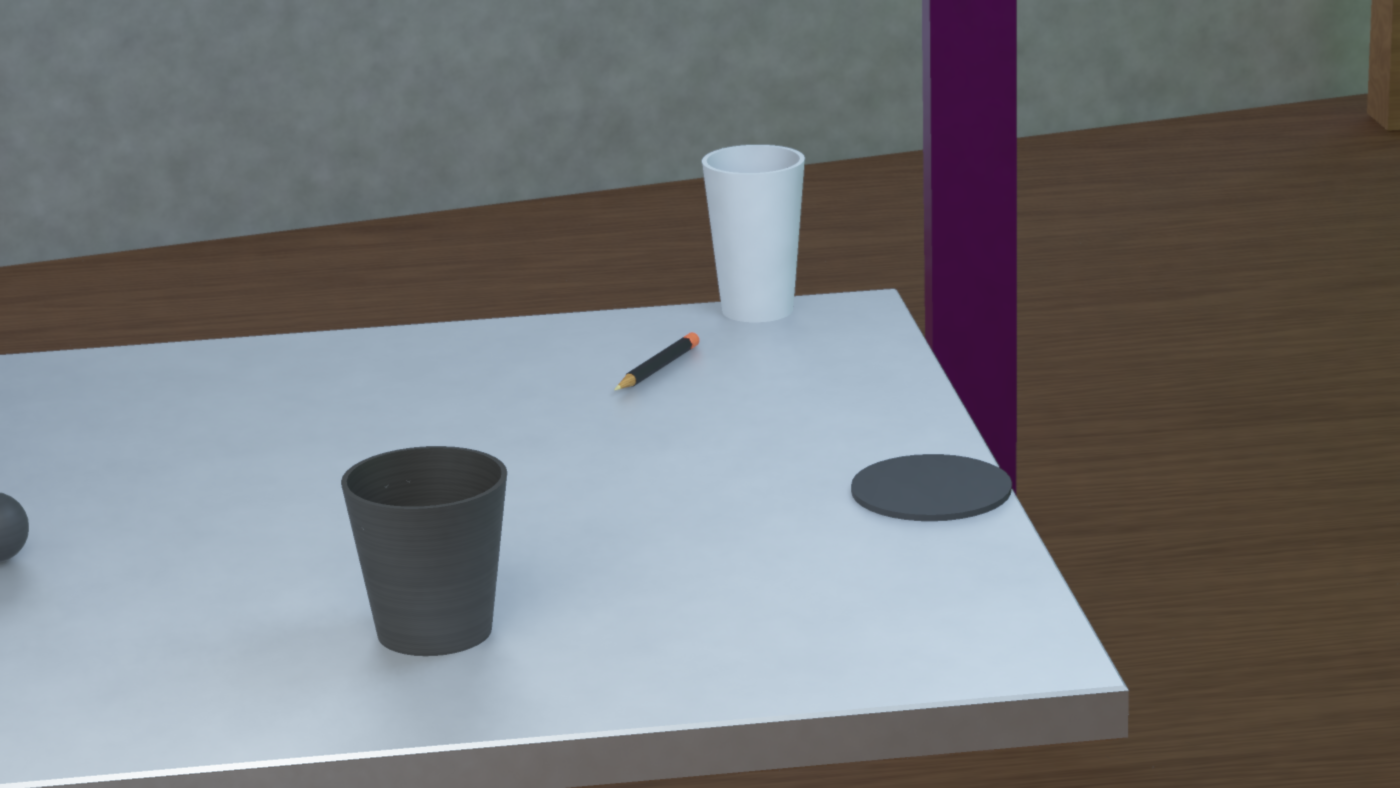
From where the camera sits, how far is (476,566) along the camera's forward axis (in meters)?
1.69

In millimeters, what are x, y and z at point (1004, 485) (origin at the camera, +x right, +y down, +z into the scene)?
(174, 52, 1887)

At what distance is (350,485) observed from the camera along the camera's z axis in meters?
1.71

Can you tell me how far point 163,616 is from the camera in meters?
1.76

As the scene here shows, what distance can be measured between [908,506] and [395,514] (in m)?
0.33

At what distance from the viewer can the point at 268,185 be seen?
4793 millimetres

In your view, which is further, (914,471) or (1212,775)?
(1212,775)

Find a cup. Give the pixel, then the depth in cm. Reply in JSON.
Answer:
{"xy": [755, 228], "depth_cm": 214.4}

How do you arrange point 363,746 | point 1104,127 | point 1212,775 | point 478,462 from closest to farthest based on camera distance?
1. point 363,746
2. point 478,462
3. point 1212,775
4. point 1104,127

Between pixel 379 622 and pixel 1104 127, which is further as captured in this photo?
pixel 1104 127

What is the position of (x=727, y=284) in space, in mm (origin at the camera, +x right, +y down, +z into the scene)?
(18, -72, 2171)

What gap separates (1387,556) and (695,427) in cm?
177.2

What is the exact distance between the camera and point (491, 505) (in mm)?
1687

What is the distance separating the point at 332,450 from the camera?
1984 millimetres

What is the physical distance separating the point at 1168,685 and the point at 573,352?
1.35 m

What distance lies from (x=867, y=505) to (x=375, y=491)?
29.8 cm

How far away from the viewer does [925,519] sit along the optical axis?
6.074ft

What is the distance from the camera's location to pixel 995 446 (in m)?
3.27
